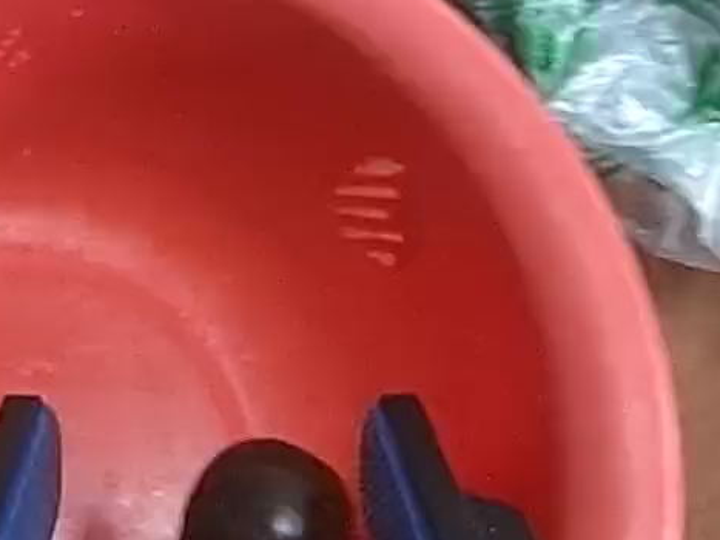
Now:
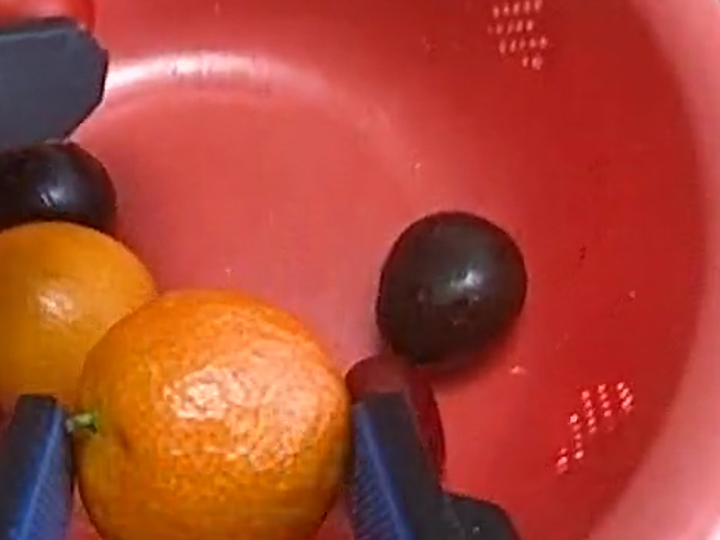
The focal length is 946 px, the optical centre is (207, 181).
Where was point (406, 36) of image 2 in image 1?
[237, 207]
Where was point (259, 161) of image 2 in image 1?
[65, 345]
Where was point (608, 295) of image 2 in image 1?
out of view
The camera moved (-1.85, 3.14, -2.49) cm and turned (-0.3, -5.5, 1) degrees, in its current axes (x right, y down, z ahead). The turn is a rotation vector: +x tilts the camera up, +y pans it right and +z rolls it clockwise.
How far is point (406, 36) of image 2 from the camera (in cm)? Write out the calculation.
Match in image 1: (237, 207)
Lens distortion: small
With the camera's turn undone = (237, 207) rotated by (0.3, 5.5, -1) degrees = (329, 201)
Shift in y = 201 - 36 = 165 px
Pixels from centre = 201 - 181 = 20 px
Depth = (focal length * move down - pixels from centre * move ahead) / shift = (946 * 3.14 - 20 * (-2.49)) / 165 = (2970.44 - (-49.8)) / 165 = 3020.24 / 165 = 18.3 cm
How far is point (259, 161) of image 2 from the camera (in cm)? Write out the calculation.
Match in image 1: (65, 345)
Lens distortion: small
With the camera's turn undone = (65, 345) rotated by (0.3, 5.5, -1) degrees = (160, 340)
Shift in y = 340 - 161 = 179 px
Pixels from centre = 340 - 181 = 159 px
Depth = (focal length * move down - pixels from centre * move ahead) / shift = (946 * 3.14 - 159 * (-2.49)) / 179 = (2970.44 - (-395.91)) / 179 = 3366.35 / 179 = 18.8 cm
